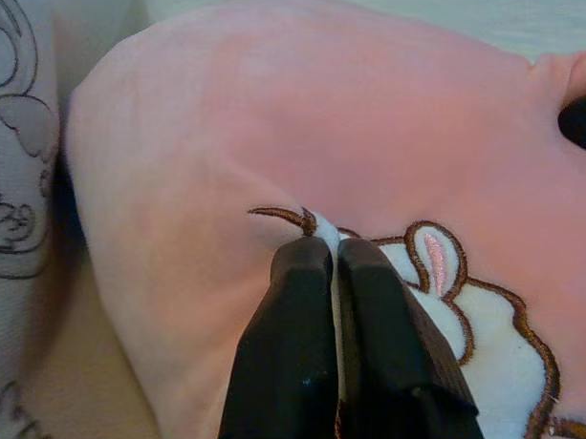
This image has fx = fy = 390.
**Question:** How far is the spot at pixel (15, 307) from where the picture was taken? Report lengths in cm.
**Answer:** 14.4

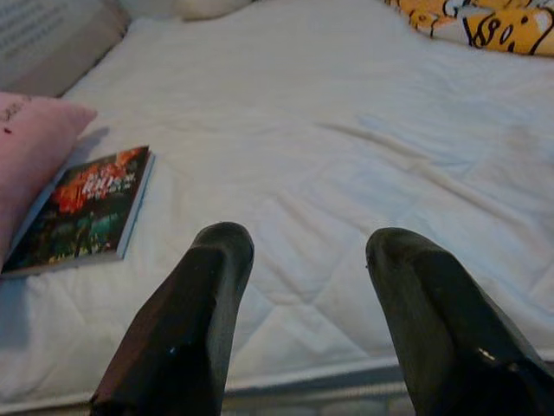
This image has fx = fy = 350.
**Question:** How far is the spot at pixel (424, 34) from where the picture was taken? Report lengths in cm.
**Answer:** 64.0

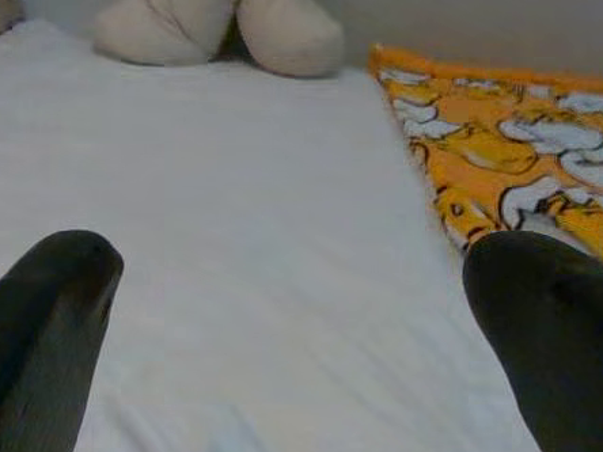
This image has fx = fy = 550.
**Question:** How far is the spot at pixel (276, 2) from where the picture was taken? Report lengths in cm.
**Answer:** 92.7

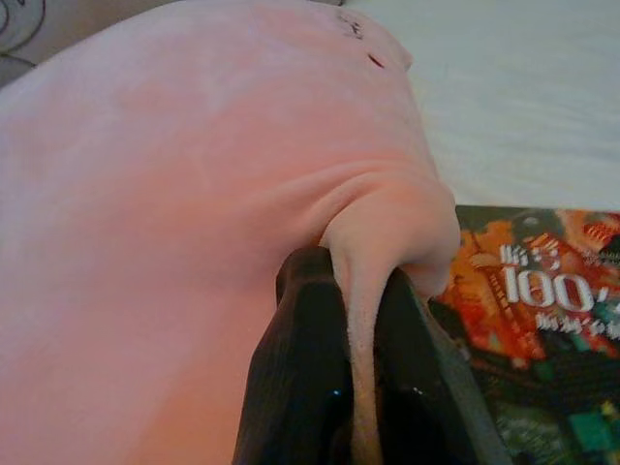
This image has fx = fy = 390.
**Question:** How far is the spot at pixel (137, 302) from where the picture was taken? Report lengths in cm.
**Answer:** 10.4

